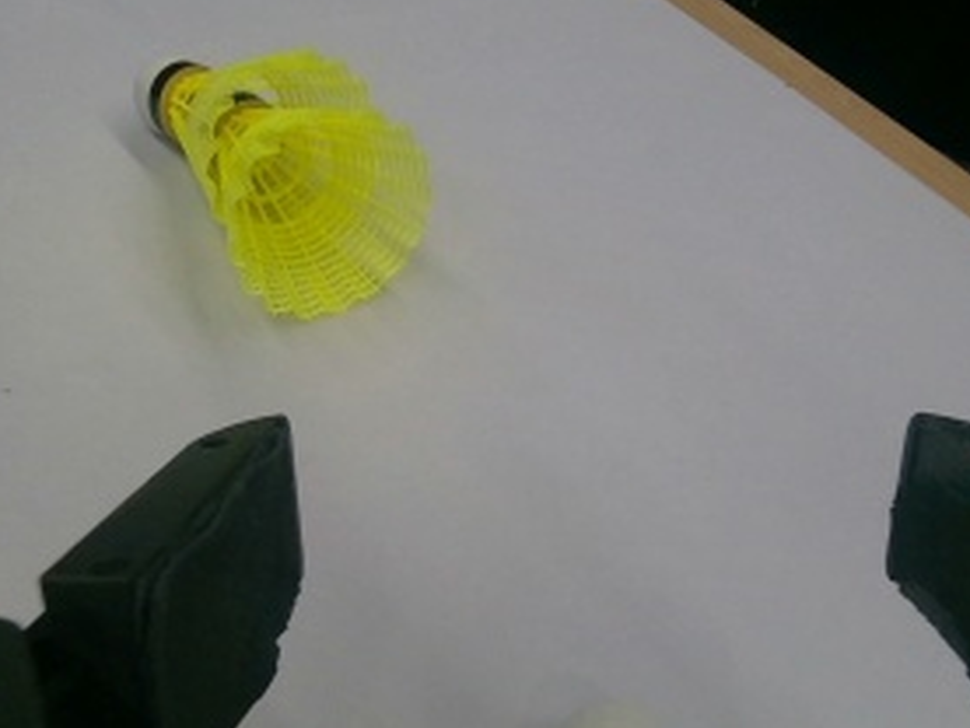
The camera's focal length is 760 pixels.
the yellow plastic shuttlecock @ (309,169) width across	5.6 cm
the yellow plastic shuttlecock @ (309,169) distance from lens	24.3 cm
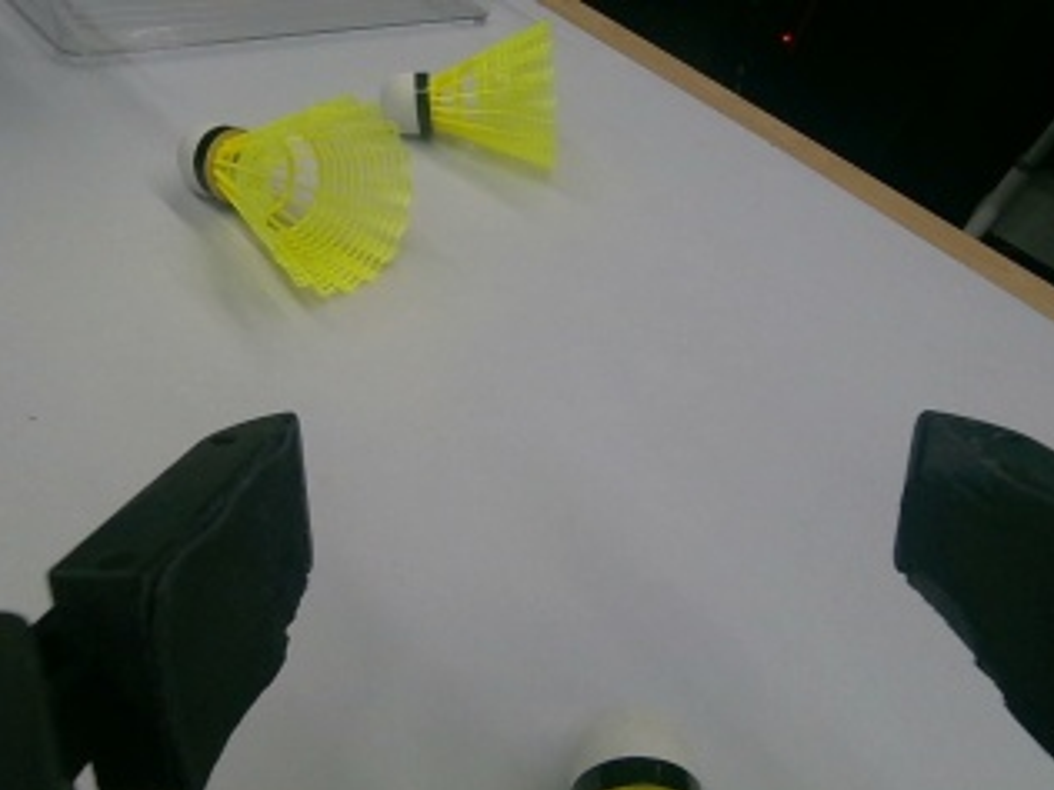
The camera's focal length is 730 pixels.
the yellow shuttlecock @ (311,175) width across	5.9 cm
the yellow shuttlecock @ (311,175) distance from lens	23.8 cm
